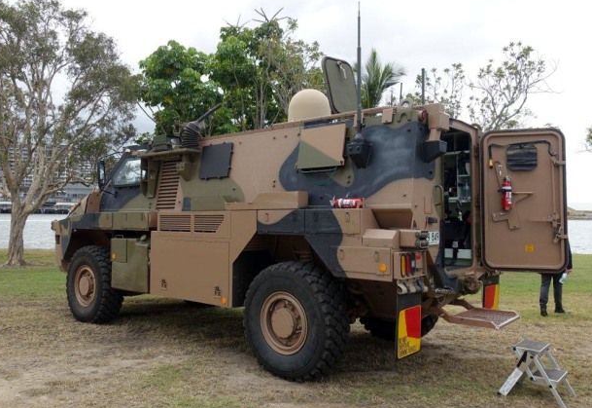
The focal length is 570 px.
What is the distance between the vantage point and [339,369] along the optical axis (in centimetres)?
540

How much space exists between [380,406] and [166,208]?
373cm

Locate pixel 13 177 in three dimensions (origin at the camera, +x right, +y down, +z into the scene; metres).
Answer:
(-9.90, -0.92, 19.77)

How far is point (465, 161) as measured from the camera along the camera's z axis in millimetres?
5964

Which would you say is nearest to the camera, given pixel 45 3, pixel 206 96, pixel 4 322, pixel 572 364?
pixel 572 364

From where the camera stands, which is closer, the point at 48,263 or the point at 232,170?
the point at 232,170

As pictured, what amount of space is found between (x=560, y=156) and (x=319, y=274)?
2590mm

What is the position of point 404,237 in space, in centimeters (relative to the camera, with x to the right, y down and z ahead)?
(88, 27, 456)

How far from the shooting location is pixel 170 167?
704 centimetres

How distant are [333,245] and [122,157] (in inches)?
161

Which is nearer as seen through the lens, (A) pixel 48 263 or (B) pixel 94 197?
(B) pixel 94 197

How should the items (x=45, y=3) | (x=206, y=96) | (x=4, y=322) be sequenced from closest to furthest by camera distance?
(x=4, y=322) < (x=206, y=96) < (x=45, y=3)

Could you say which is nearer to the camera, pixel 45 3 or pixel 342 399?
pixel 342 399

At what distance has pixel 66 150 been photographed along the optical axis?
20179 mm

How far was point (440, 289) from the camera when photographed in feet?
17.1

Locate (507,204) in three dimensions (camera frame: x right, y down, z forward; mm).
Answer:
(2067, 9, 5529)

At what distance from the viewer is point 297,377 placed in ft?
16.1

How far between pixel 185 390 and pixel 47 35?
686 inches

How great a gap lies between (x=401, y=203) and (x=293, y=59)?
10660 millimetres

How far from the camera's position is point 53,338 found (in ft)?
21.4

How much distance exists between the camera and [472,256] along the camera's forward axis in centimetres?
578

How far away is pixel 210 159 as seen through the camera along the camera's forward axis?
21.5 feet

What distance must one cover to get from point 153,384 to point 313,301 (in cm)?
154
